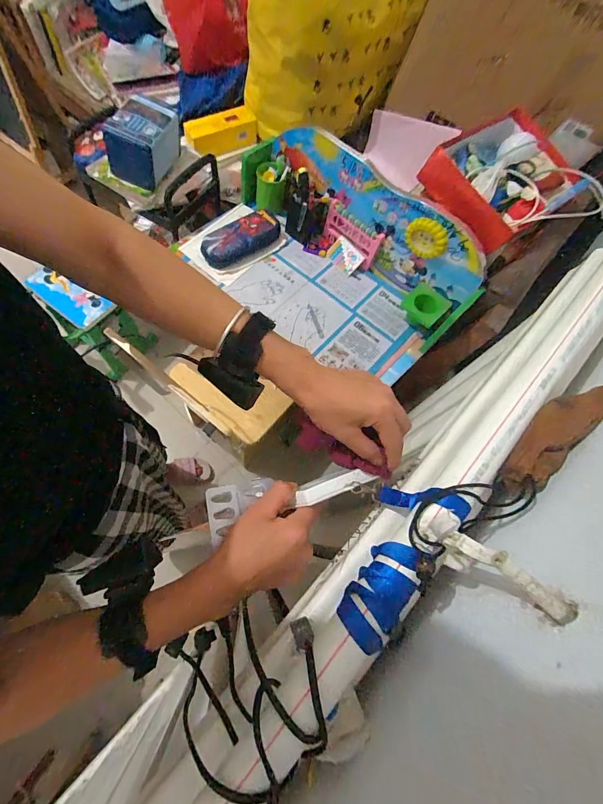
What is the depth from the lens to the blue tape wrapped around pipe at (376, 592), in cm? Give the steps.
Edge pixels: (410, 546), (351, 639)
True span across the view ≈ 7.8 cm
Span in the image = sqrt((410 - 351)^2 + (639 - 546)^2) = 110 px
Focal length ≈ 340 px
Depth = focal length * true span / span in the image = 340 * 7.8 / 110 = 24.1 cm
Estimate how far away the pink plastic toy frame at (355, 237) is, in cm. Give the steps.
Edge pixels: (330, 199), (368, 269)
True span across the view ≈ 21.3 cm
Span in the image = sqrt((368 - 330)^2 + (269 - 199)^2) = 80 px
Depth = focal length * true span / span in the image = 340 * 21.3 / 80 = 90.5 cm
